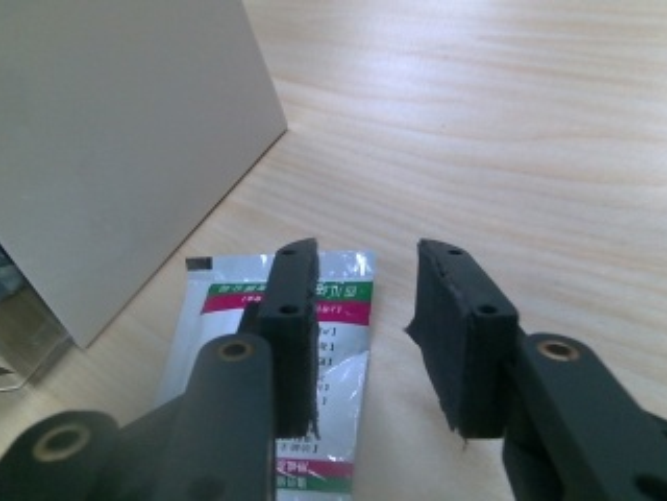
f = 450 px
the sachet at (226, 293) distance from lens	16 cm
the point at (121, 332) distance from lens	16 cm
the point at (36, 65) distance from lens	12 cm
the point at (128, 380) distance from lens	15 cm
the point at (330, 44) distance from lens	24 cm
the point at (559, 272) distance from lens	14 cm
